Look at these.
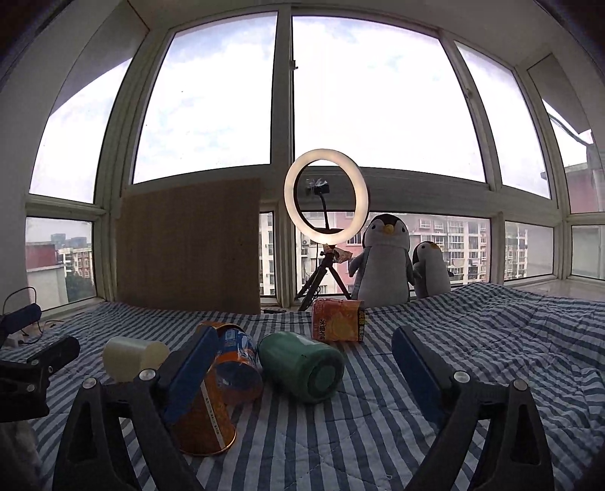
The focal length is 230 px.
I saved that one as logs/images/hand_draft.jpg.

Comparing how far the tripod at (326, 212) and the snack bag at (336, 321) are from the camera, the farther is the tripod.
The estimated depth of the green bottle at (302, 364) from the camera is 0.237 m.
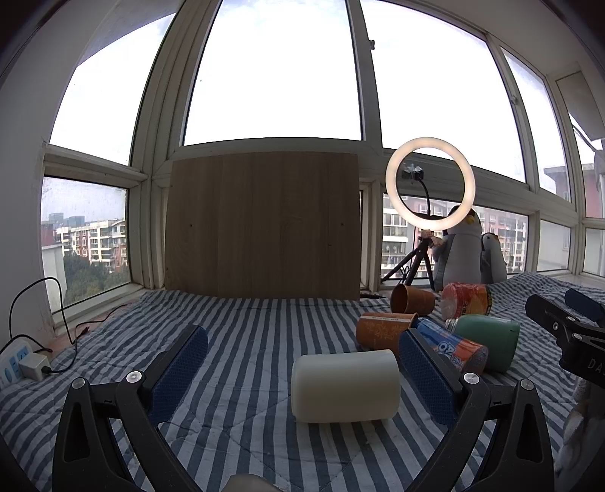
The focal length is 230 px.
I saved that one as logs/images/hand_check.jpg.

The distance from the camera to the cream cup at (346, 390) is 0.175 m.
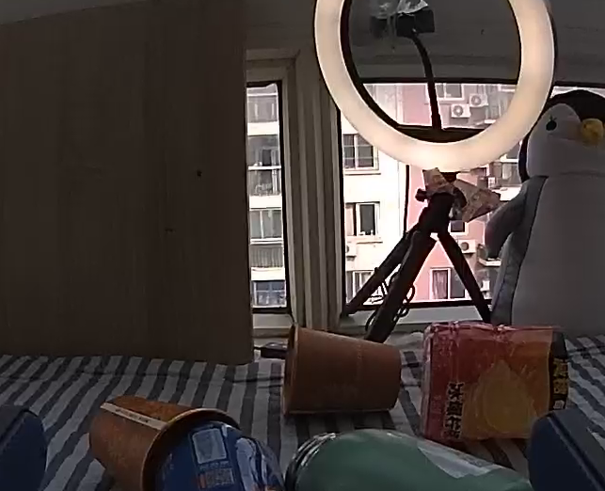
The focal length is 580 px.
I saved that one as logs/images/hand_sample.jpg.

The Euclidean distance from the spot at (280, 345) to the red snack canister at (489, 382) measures 0.324 m.
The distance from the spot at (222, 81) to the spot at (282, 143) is 0.117 m.
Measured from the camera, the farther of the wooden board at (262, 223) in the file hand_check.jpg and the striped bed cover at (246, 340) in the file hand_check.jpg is the wooden board.
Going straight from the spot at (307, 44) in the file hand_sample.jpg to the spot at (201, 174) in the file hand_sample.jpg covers 0.195 m.
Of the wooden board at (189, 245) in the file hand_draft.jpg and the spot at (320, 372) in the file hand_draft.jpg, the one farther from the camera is the wooden board at (189, 245) in the file hand_draft.jpg.
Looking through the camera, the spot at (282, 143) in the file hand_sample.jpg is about 0.684 m away.
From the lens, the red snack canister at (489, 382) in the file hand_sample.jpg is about 0.353 m away.
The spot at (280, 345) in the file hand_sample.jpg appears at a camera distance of 0.641 m.
